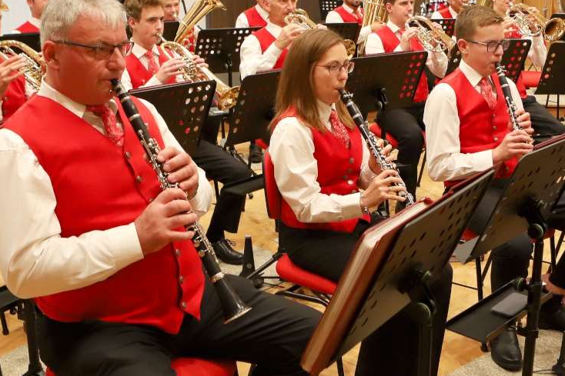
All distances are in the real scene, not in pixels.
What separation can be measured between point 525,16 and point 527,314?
483 centimetres

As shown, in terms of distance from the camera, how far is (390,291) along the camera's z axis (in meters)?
1.92

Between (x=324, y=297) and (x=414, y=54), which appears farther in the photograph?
(x=414, y=54)

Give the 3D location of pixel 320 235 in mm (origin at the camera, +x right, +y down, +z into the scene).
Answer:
(151, 183, 3004)

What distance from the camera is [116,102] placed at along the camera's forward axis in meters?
2.46

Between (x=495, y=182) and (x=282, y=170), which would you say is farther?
(x=495, y=182)

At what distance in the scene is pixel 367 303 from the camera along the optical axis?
5.93ft

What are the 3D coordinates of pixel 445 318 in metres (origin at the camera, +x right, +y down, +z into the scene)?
(0.67, 0.53, 3.16)

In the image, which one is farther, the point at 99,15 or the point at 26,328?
the point at 26,328

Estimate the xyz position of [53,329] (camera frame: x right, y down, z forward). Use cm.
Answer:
(-68, 42, 236)

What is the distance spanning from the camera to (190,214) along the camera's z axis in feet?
6.94

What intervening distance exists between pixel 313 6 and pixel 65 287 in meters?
10.8

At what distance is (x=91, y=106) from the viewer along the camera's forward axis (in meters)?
2.30

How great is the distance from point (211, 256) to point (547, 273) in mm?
2167

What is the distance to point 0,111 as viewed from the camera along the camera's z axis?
150 inches

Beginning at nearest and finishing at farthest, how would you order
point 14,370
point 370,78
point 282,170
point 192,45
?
point 282,170 < point 14,370 < point 370,78 < point 192,45

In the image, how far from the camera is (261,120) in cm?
416

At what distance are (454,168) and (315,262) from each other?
887mm

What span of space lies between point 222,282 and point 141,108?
0.70 meters

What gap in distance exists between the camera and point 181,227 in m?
2.10

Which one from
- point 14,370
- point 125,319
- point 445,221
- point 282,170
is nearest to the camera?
point 445,221

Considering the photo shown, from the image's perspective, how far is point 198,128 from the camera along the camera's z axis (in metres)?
3.77

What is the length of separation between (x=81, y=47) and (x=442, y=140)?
5.99 feet
